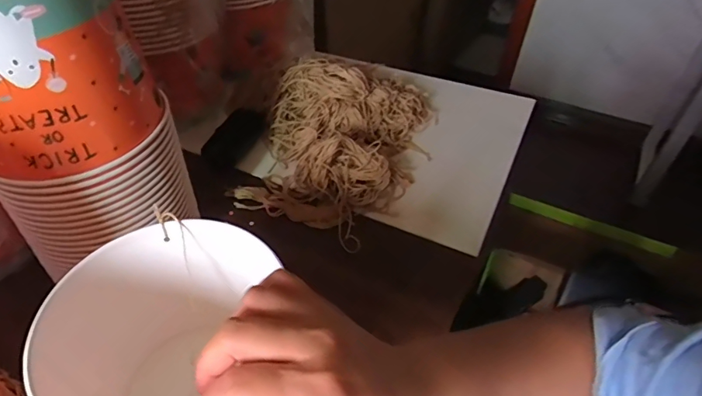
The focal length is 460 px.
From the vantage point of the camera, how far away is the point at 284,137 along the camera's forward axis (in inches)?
23.76

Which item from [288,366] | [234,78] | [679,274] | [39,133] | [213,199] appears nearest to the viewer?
[288,366]

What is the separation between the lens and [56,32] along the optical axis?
28.5cm

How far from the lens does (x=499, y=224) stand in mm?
864

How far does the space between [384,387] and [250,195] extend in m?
0.364

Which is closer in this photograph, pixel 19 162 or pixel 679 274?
pixel 19 162

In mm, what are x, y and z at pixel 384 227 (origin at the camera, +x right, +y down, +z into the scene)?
(35, 33, 533)

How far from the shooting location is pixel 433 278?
0.490m

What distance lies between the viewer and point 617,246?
85.5cm

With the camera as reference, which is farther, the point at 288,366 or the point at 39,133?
the point at 39,133

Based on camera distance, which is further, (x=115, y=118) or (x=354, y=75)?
(x=354, y=75)

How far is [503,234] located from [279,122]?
473mm

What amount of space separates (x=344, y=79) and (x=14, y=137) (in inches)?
15.92

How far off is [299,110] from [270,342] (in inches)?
17.63

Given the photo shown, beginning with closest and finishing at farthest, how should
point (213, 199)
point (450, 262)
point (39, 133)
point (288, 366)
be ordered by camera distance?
point (288, 366), point (39, 133), point (450, 262), point (213, 199)

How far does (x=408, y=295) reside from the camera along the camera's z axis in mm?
480

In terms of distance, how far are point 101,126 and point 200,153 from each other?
262mm

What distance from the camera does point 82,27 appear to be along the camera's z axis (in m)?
0.299

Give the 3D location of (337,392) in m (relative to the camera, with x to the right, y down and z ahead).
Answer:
(-0.007, 0.085, 0.204)

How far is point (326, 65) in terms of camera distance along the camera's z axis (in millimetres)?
624

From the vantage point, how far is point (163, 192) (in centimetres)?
41.1

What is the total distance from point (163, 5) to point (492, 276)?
60.1cm

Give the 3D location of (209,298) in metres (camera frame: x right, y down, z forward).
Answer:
(-0.123, 0.086, 0.386)
